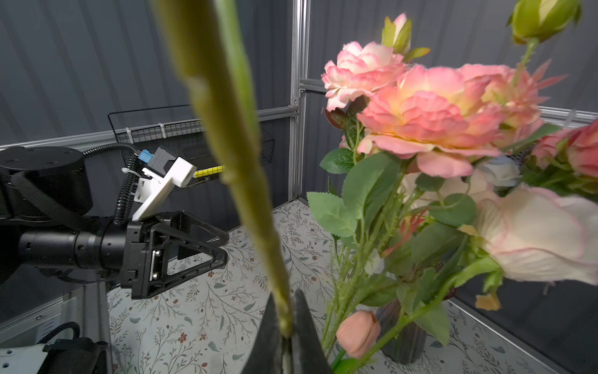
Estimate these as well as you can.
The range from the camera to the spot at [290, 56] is 79 cm.
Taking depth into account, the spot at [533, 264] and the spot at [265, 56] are 78 cm apart.
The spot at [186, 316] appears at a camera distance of 53 cm.
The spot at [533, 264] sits 13 cm from the camera.
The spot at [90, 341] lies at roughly 37 cm from the camera.
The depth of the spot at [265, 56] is 72 cm.
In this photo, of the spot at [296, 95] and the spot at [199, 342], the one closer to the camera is the spot at [199, 342].
